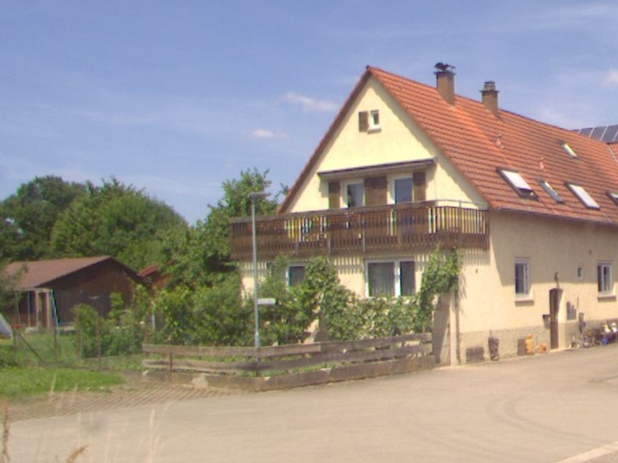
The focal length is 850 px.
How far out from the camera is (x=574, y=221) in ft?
98.7

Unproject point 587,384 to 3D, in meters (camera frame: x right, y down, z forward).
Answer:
(6.67, 3.57, 19.77)

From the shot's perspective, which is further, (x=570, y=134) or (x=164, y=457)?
(x=570, y=134)

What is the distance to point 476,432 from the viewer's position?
12.7 meters

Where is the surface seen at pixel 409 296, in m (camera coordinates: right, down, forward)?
(2.83, 1.76, 24.33)

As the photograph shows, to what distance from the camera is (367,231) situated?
2631 cm

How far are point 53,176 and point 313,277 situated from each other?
62193 mm

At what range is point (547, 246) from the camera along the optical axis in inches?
1124

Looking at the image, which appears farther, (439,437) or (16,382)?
(16,382)

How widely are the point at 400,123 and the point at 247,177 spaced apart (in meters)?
10.3

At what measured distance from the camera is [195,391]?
19149mm

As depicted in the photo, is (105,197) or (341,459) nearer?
(341,459)

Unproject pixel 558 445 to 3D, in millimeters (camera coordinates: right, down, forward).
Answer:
(3475, 2909, 11502)

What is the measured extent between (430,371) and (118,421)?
1014cm

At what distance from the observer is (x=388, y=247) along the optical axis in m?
25.9

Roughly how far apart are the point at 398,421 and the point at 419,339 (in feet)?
30.6

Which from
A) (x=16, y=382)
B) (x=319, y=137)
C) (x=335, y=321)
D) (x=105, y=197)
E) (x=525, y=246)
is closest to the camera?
(x=16, y=382)

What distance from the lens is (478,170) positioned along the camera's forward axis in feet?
89.6

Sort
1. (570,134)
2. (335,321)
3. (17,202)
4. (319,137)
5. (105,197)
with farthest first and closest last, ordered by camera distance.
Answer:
(17,202), (105,197), (570,134), (319,137), (335,321)

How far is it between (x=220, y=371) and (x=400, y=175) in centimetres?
980

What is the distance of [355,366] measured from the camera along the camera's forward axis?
2126 centimetres

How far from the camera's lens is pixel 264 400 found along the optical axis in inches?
693

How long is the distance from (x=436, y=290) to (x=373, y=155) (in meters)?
7.08
